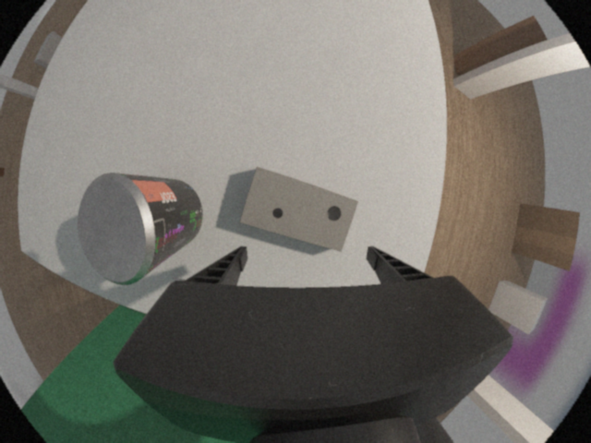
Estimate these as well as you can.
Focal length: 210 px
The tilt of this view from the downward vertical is 12°.
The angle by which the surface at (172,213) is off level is 90°.
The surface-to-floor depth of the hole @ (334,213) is 0.8 cm.
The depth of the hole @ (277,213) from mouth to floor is 1.0 cm.
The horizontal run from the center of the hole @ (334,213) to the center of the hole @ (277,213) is 5.6 cm.
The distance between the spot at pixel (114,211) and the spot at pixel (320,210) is 17.4 cm.
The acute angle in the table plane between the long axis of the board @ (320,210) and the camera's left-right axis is 18°.
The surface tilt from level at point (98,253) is 0°.
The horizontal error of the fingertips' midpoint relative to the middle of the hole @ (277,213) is 2.4 cm.
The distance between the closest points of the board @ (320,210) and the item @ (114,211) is 4.1 cm.
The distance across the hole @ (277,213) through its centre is 1.0 cm.
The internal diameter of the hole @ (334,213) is 1.5 cm.
